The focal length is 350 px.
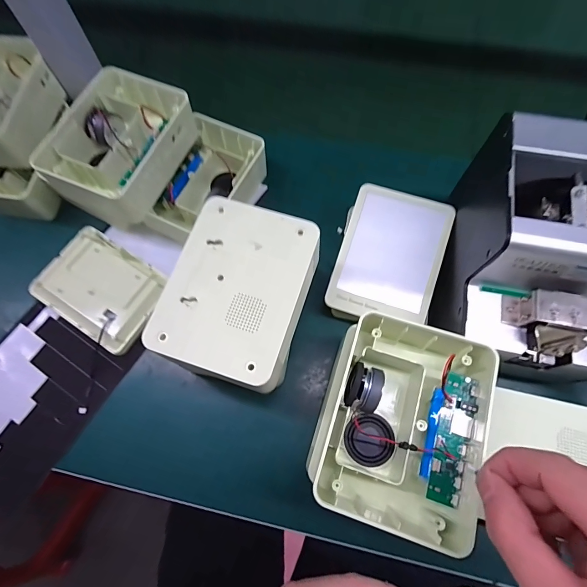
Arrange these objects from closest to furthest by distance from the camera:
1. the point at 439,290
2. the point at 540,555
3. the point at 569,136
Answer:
the point at 540,555
the point at 569,136
the point at 439,290

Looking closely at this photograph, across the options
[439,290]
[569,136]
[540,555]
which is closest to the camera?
[540,555]

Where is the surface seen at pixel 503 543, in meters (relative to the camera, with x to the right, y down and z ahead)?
(0.101, 0.120, 0.165)

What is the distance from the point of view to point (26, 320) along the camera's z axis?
0.376 metres

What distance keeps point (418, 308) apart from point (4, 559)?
0.972 m

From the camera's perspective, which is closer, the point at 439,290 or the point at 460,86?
the point at 439,290

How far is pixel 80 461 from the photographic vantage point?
327 millimetres

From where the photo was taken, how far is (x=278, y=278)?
26.9 cm

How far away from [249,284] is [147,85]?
26.6 cm

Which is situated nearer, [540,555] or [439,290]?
[540,555]

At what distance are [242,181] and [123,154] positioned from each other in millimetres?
123

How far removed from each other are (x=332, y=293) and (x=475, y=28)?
1.907 ft

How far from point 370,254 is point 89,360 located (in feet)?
1.027

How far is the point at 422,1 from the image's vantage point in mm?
597

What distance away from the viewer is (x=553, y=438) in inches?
10.99

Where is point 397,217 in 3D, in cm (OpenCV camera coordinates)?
(10.8, -7.9, 36.3)

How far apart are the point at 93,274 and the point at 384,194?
0.326m

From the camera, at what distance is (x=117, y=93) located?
37.9cm

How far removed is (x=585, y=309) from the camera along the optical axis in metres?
0.265

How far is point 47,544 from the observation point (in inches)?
30.17

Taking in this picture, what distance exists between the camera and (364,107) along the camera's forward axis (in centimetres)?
49.1

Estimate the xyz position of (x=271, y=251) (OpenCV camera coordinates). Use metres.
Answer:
(-0.018, -0.033, 0.279)
